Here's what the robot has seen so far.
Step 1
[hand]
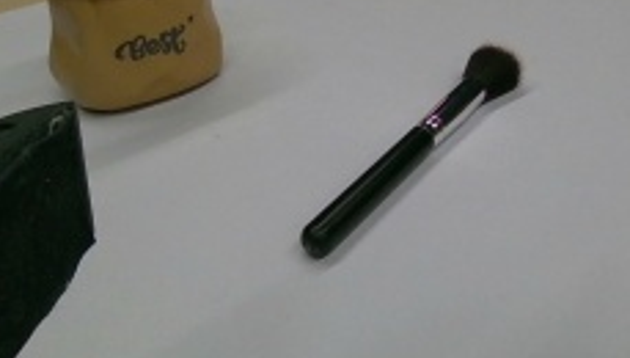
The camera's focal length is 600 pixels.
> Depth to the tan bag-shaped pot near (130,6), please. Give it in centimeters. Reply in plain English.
That's 26.0 cm.
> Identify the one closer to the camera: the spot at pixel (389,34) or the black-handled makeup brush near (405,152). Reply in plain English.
That's the black-handled makeup brush near (405,152).
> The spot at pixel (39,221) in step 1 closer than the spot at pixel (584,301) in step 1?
Yes.
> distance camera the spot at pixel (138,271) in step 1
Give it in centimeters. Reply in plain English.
About 20.4 cm.
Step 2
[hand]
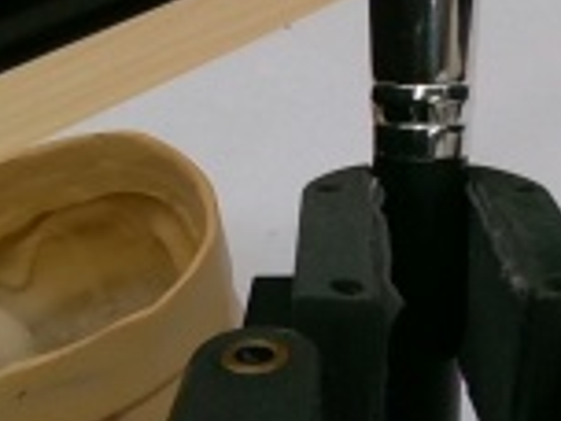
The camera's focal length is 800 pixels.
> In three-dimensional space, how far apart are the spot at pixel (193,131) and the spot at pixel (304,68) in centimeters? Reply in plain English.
My estimate is 5.5 cm.
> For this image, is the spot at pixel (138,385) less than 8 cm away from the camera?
No.
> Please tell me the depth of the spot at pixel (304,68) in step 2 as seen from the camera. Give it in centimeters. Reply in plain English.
It's 33.2 cm away.
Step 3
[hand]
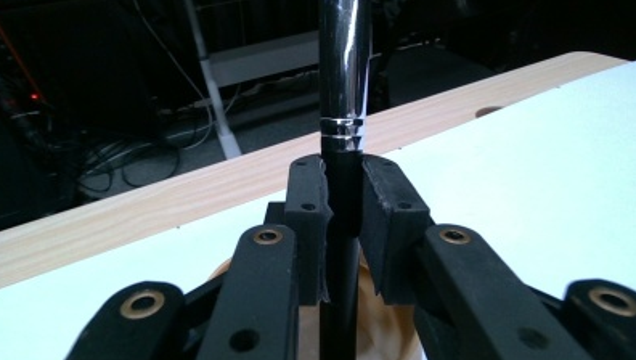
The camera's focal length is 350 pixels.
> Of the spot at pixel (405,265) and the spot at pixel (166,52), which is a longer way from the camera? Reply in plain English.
The spot at pixel (166,52).
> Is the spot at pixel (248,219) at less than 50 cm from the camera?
Yes.
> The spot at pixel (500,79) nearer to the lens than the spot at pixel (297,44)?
Yes.
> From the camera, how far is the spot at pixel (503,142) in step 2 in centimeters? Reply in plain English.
28.0 cm, roughly.
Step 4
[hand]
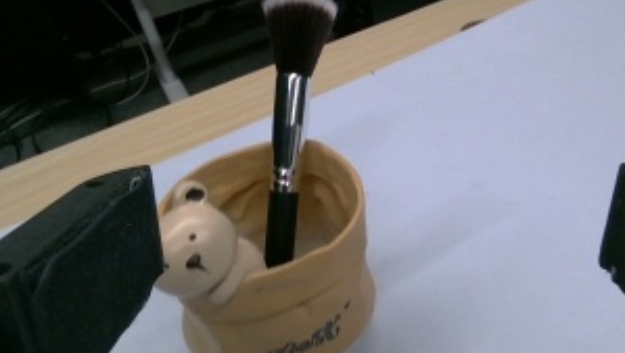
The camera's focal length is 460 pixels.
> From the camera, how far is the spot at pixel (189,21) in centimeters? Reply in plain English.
It's 190.8 cm away.
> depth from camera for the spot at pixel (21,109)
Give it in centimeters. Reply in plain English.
It's roughly 165.2 cm from the lens.
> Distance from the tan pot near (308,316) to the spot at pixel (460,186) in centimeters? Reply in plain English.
Best guess: 13.5 cm.
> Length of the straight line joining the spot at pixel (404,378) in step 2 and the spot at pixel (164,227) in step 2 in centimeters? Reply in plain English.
I'd say 11.7 cm.
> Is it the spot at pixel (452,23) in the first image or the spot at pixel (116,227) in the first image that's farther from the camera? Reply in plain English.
The spot at pixel (452,23) in the first image, by depth.
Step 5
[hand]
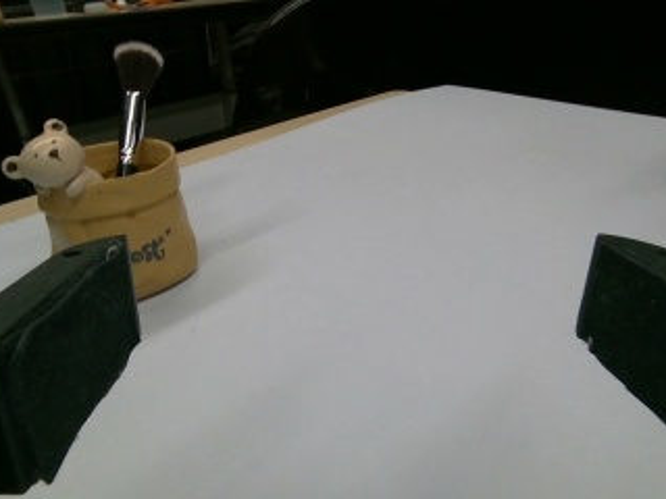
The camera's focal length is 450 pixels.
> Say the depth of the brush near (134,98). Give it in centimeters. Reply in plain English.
I'd estimate 27.3 cm.
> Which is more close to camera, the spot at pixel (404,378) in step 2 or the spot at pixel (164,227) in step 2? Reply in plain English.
Should be the spot at pixel (404,378) in step 2.
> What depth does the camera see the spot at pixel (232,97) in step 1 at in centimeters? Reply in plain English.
Depth: 28.8 cm.
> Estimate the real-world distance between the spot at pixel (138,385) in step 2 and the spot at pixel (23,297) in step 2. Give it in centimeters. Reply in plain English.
They're about 6.5 cm apart.
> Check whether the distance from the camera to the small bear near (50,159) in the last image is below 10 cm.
No.
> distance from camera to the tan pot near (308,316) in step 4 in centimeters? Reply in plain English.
It's about 16.3 cm away.
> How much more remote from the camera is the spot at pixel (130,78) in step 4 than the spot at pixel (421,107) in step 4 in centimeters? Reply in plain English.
About 142.8 cm.
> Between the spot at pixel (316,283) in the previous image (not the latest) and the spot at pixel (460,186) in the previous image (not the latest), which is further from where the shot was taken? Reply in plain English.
The spot at pixel (460,186) in the previous image (not the latest) is farther.
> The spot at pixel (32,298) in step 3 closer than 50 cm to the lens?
Yes.
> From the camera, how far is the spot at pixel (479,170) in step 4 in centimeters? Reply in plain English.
26.4 cm.
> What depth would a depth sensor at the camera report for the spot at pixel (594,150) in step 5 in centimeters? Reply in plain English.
Close to 44.2 cm.
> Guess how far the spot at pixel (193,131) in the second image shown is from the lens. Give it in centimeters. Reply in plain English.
Approximately 31.2 cm.
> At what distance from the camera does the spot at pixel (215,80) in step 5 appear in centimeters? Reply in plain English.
172.1 cm, roughly.
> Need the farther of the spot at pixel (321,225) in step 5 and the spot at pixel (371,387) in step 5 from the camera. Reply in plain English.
The spot at pixel (321,225) in step 5 is the farther one.
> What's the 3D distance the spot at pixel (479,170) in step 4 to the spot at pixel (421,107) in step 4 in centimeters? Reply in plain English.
Somewhere around 7.2 cm.
